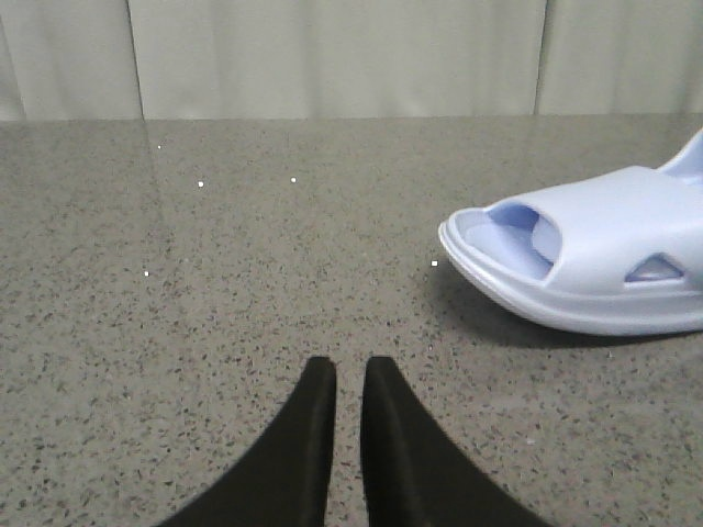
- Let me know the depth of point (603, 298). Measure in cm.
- 26 cm
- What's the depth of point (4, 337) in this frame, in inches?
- 10 in
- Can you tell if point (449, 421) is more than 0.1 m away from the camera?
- Yes
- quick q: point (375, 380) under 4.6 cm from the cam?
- No
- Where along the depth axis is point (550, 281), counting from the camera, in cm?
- 26 cm
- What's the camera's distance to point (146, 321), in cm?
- 27 cm
